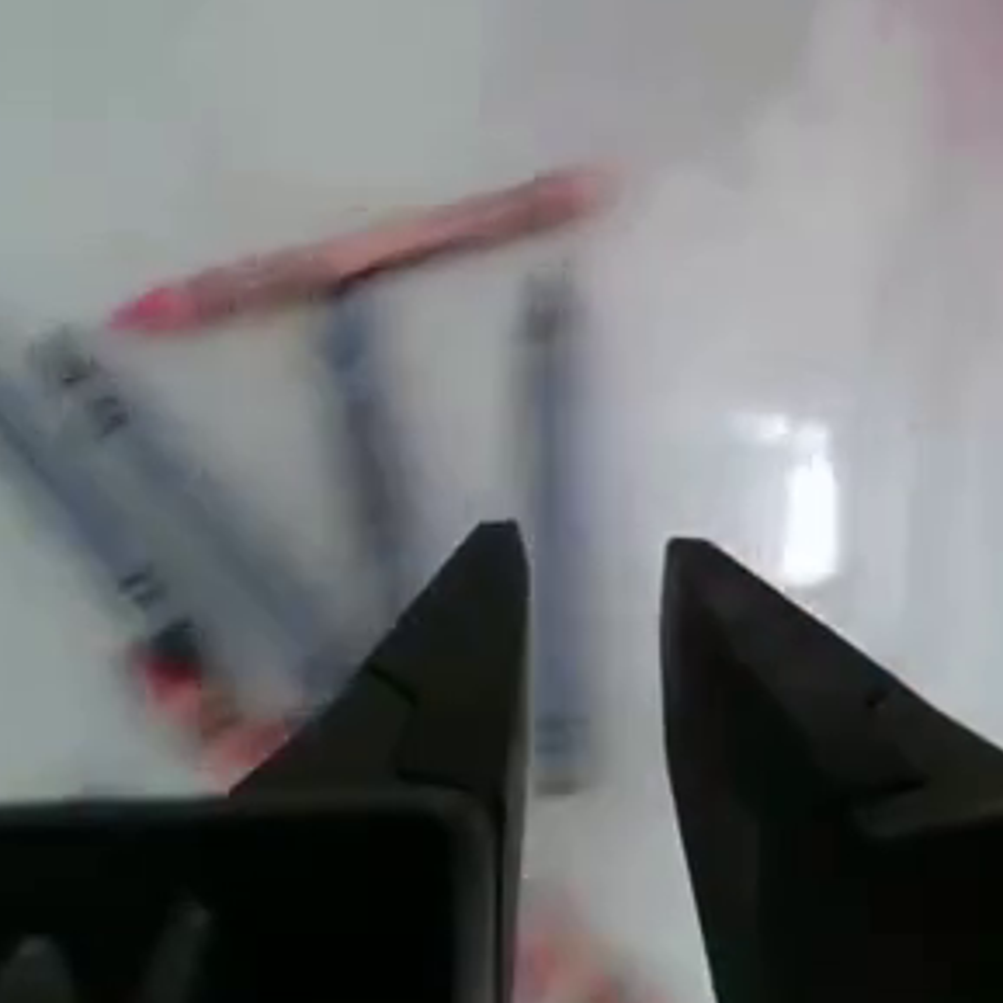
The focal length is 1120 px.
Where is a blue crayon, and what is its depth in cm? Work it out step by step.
Position in the image: (553, 303)
Edges: (550, 276), (563, 789)
Apparent size = √((563 − 550)² + (789 − 276)²) = 513 px
Real size ≈ 10.2 cm
Distance from the camera = focal length × real size ÷ apparent size = 1120 × 10.2 ÷ 513 = 22.3 cm
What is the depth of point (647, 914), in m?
0.215
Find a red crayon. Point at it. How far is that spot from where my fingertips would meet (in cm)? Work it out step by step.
Where the fingertips would meet: pixel (593, 586), depth ≈ 10.9 cm
Red crayon: pixel (282, 275), depth ≈ 22.4 cm
Ahead = object depth − fingertip depth = 22.4 − 10.9 = 11.5 cm
Right of the fingertips ≈ -5.1 cm
Down from the fingertips ≈ -4.3 cm
Straight-line distance = √(ahead² + right² + down²) = √(11.5² + (-5.1)² + (-4.3)²) = 13.3 cm
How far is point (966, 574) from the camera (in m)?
0.230
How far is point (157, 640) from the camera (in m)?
0.215
